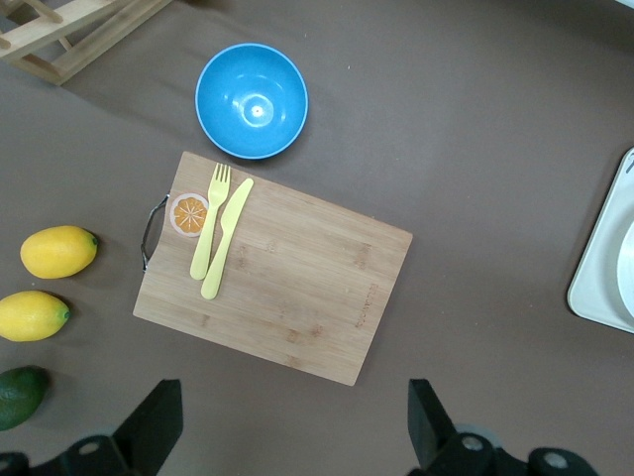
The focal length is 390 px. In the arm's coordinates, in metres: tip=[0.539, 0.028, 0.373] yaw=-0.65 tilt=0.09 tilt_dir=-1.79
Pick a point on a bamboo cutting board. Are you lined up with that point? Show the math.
Bamboo cutting board: at (288, 292)
Going straight down, the gripper lands at: (303, 243)
Offset right in the image ≈ -0.022 m
Offset up in the image ≈ -0.069 m
Image right, in the arm's axes = (cos(yaw), sin(yaw)) = (cos(-0.65), sin(-0.65)) = (0.796, -0.605)
Image up, in the arm's axes = (-sin(yaw), cos(yaw)) = (0.605, 0.796)
Move = offset right × image right + offset up × image up = -0.022 × (0.796, -0.605) + (-0.069) × (0.605, 0.796) = (-0.059, -0.042) m
New position = tip + move = (0.539, 0.028) + (-0.059, -0.042) = (0.480, -0.014) m
Length of the move = √((-0.059)² + (-0.042)²) = 0.072 m
Lined up (within 0.02 m)? 0.072 ≥ 0.02, so no
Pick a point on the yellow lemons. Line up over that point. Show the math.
Yellow lemons: at (58, 251)
Going straight down, the gripper lands at: (303, 243)
Offset right in the image ≈ -0.305 m
Offset up in the image ≈ 0.003 m
Image right, in the arm's axes = (cos(yaw), sin(yaw)) = (cos(-0.65), sin(-0.65)) = (0.796, -0.605)
Image up, in the arm's axes = (-sin(yaw), cos(yaw)) = (0.605, 0.796)
Move = offset right × image right + offset up × image up = -0.305 × (0.796, -0.605) + 0.003 × (0.605, 0.796) = (-0.241, 0.187) m
New position = tip + move = (0.539, 0.028) + (-0.241, 0.187) = (0.298, 0.215) m
Length of the move = √((-0.241)² + 0.187²) = 0.305 m
Lined up already (within 0.02 m)? 0.305 ≥ 0.02, so no
